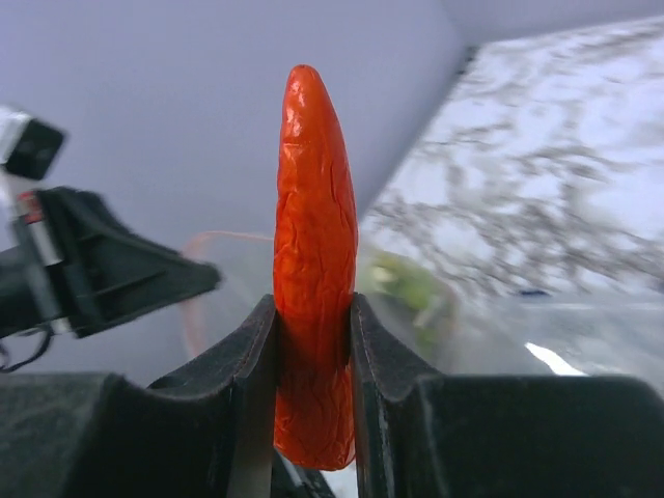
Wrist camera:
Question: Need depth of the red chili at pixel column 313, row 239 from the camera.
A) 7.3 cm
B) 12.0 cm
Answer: B

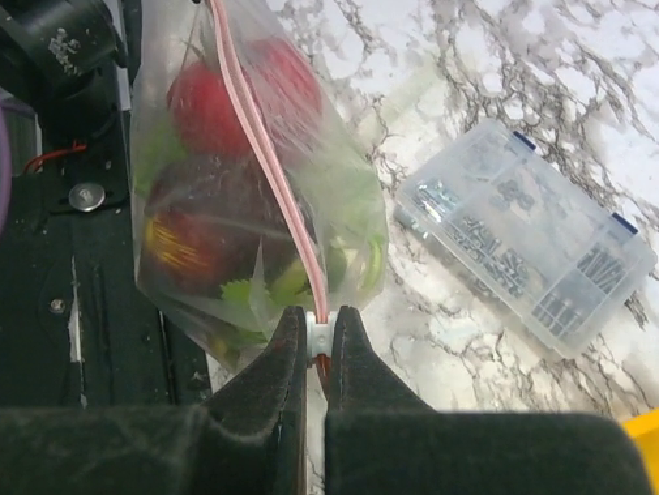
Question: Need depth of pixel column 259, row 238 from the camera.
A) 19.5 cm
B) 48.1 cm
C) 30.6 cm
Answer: A

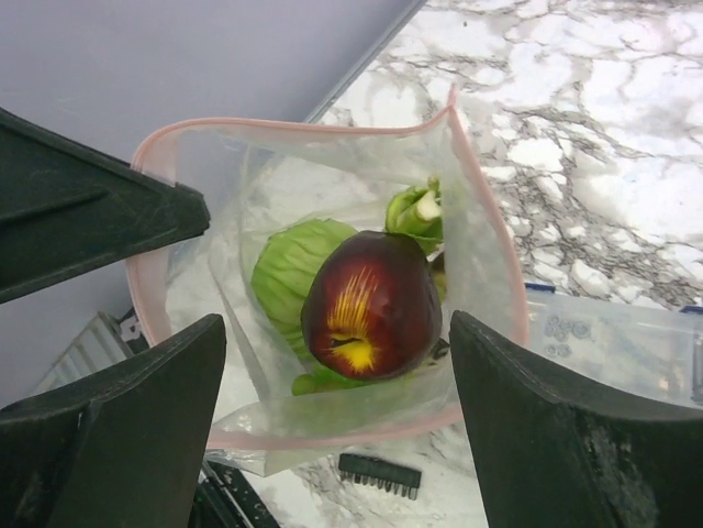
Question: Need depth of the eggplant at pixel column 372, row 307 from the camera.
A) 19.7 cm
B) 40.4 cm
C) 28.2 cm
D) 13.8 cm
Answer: A

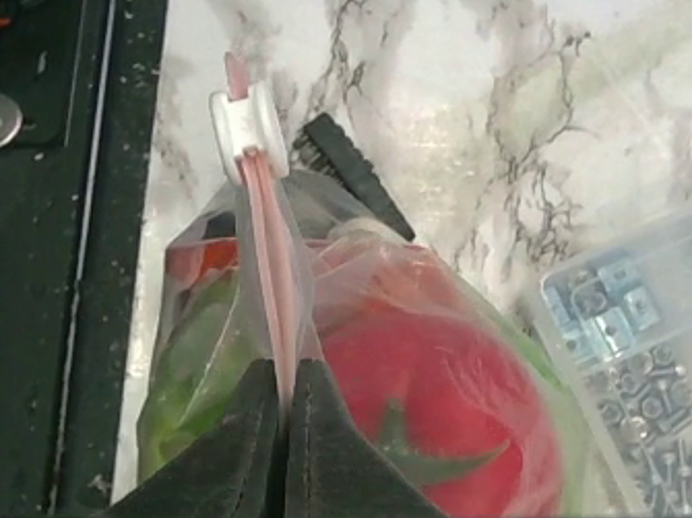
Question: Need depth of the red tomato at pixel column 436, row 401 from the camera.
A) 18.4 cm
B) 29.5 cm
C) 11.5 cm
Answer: A

